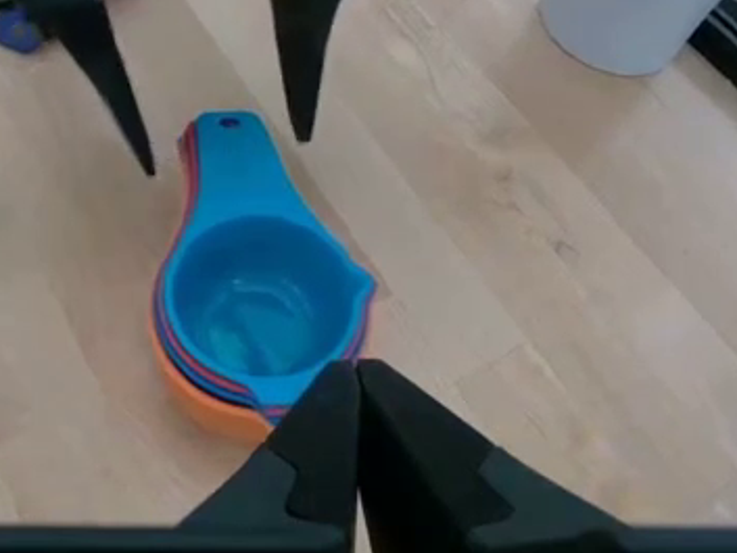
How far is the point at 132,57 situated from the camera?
1.174ft

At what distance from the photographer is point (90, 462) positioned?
0.834ft

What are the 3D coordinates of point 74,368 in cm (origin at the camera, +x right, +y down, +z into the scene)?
(-12.3, 3.9, 27.0)

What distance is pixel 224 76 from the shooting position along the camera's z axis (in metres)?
0.37

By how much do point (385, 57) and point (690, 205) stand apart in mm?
193

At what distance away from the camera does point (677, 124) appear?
0.44 m

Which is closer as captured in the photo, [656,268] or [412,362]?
[412,362]

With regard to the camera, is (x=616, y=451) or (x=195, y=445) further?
(x=616, y=451)

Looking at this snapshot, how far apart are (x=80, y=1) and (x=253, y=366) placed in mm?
146

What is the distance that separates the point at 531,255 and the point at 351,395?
0.930ft

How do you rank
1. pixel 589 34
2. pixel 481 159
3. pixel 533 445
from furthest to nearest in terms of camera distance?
pixel 589 34 → pixel 481 159 → pixel 533 445

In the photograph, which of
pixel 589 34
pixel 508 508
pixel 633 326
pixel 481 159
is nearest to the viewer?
pixel 508 508

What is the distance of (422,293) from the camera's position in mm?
331

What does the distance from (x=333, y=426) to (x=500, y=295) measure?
27.1 cm

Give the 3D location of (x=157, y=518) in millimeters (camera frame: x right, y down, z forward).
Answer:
(-81, 93, 251)

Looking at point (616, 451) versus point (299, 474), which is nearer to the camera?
point (299, 474)

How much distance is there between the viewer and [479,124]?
39.7 centimetres

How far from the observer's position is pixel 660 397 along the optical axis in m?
0.34

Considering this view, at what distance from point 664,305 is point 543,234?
70mm

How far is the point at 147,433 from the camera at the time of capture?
0.27 meters

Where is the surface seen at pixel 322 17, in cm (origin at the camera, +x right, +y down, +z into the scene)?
(-2.0, -10.7, 27.8)

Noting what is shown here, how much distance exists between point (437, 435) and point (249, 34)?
0.36 m

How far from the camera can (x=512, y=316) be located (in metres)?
0.34
